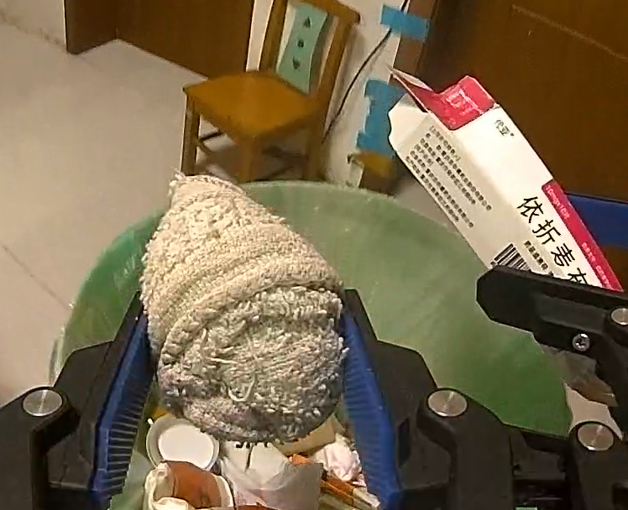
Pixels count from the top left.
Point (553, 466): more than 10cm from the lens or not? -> No.
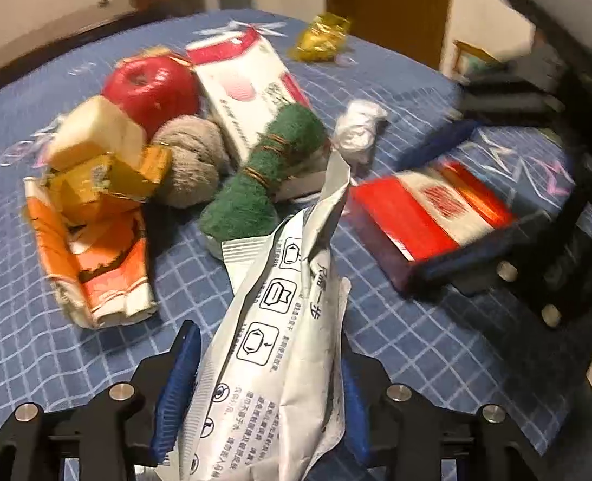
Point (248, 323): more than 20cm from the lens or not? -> No.
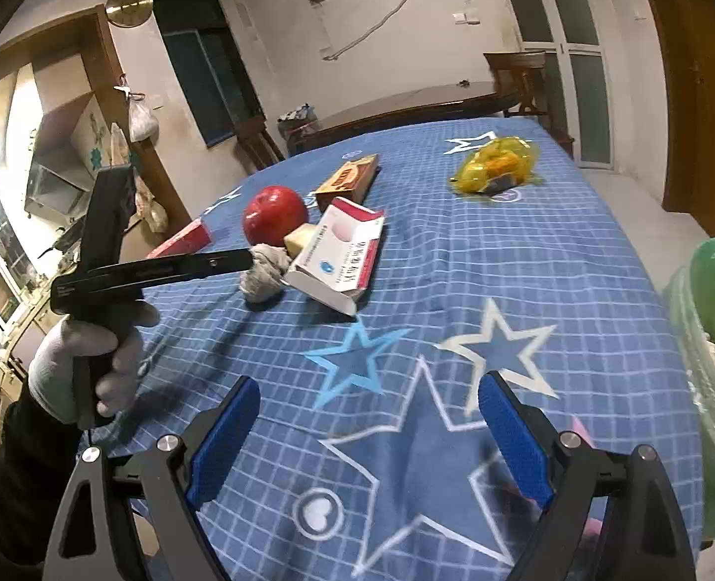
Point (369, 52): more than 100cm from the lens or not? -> Yes.
